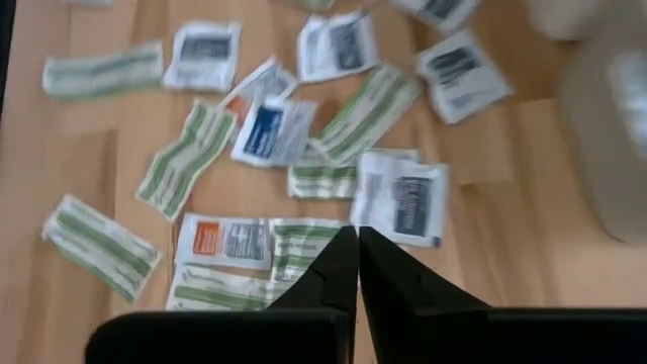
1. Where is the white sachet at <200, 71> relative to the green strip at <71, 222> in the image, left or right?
right
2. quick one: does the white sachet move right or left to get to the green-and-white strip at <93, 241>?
left
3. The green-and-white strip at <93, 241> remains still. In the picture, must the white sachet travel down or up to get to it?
down
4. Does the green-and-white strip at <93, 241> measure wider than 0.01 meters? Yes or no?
yes
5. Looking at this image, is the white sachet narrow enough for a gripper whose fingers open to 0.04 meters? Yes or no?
no
